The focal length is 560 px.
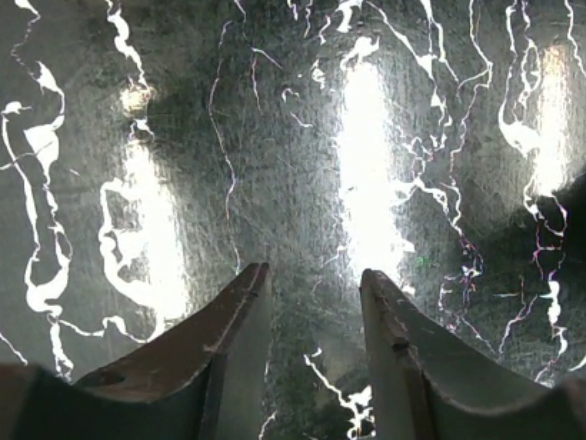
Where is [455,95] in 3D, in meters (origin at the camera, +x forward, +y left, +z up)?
(0.288, -0.085, 0.066)

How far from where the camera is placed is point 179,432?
2.65 inches

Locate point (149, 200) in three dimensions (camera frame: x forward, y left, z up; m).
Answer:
(0.279, 0.071, 0.010)

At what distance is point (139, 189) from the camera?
27.6cm

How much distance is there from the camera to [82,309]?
28.9 cm

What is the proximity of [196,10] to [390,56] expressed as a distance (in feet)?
0.318

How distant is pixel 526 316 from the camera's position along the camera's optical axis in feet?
1.093

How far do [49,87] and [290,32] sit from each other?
0.375 feet

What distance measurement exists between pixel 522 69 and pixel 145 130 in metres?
0.198

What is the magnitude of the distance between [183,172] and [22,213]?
7.8cm

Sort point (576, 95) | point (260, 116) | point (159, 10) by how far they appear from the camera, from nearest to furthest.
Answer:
point (159, 10), point (260, 116), point (576, 95)

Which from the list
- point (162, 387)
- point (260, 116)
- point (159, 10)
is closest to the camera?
point (162, 387)

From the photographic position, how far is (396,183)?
0.296 metres

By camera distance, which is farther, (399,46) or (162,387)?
(399,46)

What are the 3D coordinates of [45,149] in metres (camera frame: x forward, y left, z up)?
(0.265, 0.115, 0.033)

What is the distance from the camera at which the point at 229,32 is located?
26.3 cm

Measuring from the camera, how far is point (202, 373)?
8.0cm

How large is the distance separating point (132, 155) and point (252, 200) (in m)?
0.062

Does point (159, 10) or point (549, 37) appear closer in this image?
point (159, 10)

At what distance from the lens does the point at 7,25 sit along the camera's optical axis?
0.248 meters

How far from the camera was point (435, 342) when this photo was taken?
92mm

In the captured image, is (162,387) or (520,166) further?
(520,166)

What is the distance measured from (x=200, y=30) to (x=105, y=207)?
97 mm
